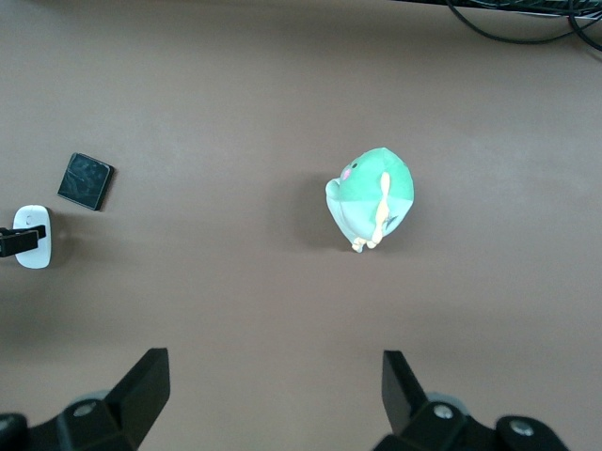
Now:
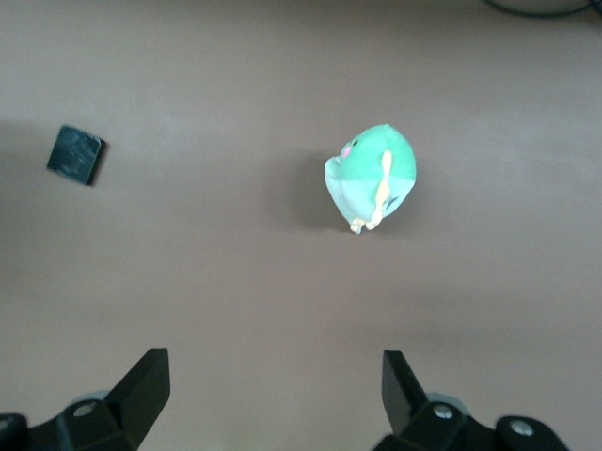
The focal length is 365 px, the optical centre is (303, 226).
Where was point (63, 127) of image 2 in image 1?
[73, 155]
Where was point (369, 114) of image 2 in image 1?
[367, 137]
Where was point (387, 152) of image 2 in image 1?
[385, 174]
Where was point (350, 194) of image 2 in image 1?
[351, 215]
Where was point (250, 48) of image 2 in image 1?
[252, 77]
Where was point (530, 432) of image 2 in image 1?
on the gripper
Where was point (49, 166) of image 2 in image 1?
[60, 193]
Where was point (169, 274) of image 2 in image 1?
[175, 296]
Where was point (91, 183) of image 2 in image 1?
[100, 208]
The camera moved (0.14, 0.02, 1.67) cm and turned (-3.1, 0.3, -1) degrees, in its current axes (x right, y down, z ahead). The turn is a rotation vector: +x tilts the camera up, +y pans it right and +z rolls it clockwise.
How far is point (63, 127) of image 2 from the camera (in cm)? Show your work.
In image 1: (73, 155)
Lens distortion: small
With the camera's turn undone = (73, 155) rotated by (3.1, -0.3, 1) degrees = (69, 130)
Parallax in x = 69 - 63 = 6 px, too small to triangulate
Estimated depth ≈ 61.2 cm
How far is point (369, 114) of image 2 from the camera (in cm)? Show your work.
In image 1: (367, 137)
Lens distortion: small
With the camera's turn undone = (367, 137) rotated by (3.1, -0.3, 1) degrees = (368, 117)
Parallax in y = 117 - 114 = 3 px, too small to triangulate
Estimated depth ≈ 62.6 cm
